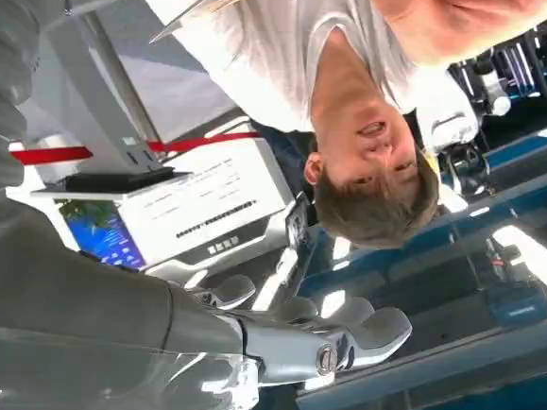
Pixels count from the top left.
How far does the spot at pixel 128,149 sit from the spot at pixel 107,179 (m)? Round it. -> 0.1 m
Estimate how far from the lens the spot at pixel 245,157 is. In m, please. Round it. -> 5.9 m
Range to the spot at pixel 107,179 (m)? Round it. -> 1.3 m
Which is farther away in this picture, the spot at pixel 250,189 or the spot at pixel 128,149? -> the spot at pixel 250,189
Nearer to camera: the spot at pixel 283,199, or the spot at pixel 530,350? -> the spot at pixel 530,350
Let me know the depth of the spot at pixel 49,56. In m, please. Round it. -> 1.2 m
